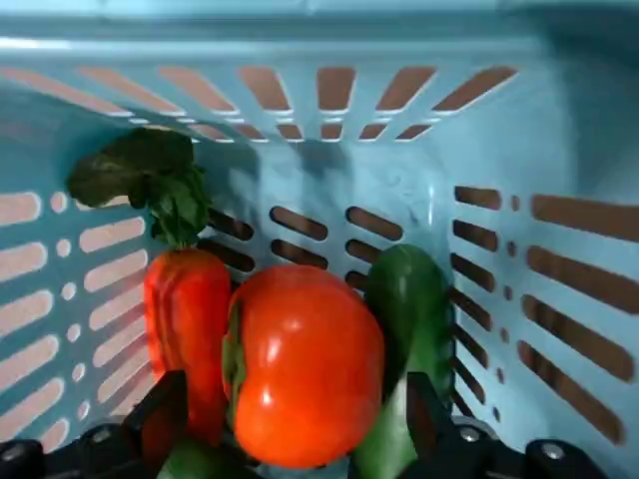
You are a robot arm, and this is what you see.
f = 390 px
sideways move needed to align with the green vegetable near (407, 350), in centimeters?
right 5.0 centimeters
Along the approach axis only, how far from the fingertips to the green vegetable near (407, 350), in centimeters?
2.7 centimeters
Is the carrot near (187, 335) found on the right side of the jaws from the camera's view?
no
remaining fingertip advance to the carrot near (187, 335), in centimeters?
2.4 centimeters
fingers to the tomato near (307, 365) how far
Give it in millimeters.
11 millimeters
